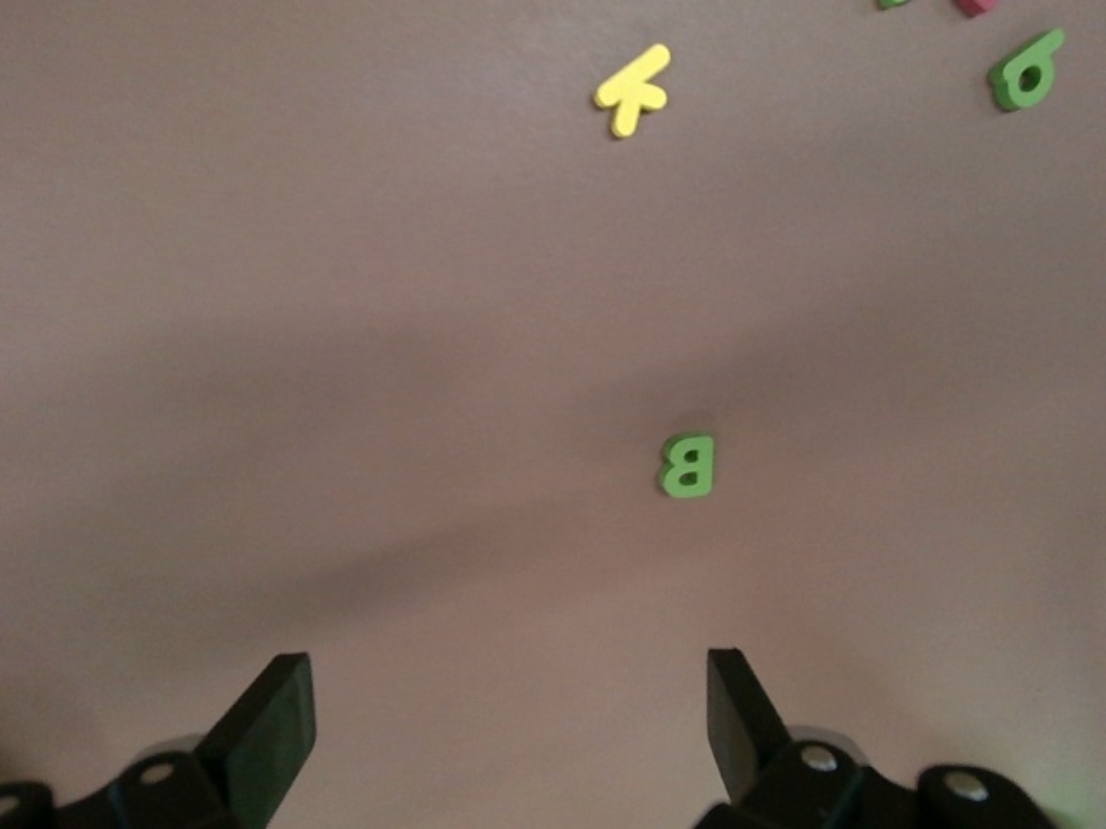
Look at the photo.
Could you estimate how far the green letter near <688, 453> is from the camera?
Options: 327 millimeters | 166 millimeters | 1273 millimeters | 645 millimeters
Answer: 327 millimeters
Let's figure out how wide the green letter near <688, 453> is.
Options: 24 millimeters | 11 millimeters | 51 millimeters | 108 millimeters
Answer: 24 millimeters
